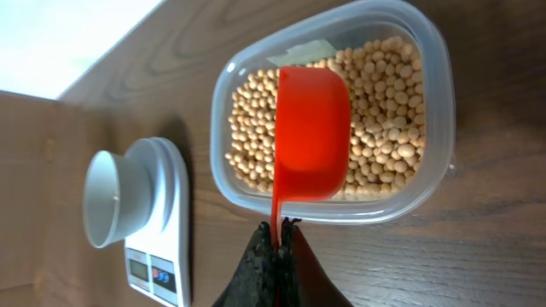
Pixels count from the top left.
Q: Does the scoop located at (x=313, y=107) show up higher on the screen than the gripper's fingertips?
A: yes
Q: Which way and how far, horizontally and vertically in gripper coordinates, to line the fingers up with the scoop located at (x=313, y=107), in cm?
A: right 1.6 cm, up 4.3 cm
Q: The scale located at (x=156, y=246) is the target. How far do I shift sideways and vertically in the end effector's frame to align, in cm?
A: left 15.2 cm, down 19.4 cm
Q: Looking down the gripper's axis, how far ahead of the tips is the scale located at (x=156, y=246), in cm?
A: 20.8 cm
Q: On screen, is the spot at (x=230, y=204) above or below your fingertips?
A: above
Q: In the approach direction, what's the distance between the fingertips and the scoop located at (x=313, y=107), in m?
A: 0.028 m
